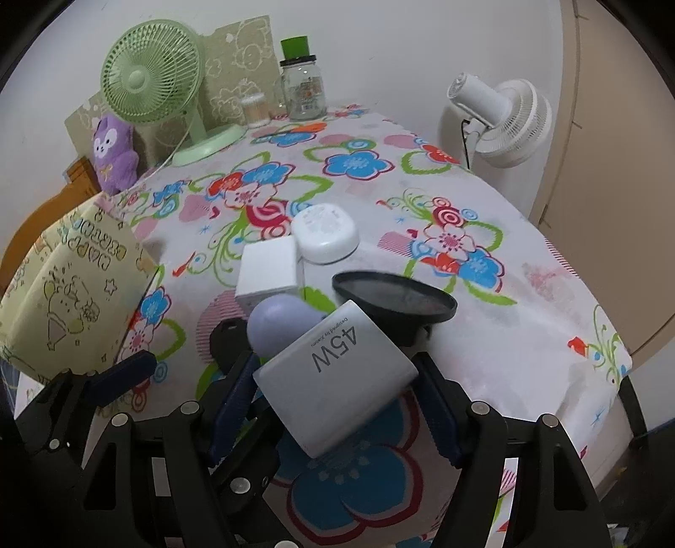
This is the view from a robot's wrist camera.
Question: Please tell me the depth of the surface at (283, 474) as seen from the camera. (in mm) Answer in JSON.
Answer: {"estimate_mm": 102}

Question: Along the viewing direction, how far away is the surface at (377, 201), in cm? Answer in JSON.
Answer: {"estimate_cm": 22.5}

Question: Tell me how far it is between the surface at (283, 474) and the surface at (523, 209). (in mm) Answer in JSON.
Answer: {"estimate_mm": 1375}

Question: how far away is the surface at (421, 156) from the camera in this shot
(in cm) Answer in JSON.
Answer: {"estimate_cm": 27.9}

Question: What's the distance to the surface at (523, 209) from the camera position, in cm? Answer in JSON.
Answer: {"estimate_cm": 98.1}

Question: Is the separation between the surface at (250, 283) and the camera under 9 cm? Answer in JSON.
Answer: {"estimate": false}

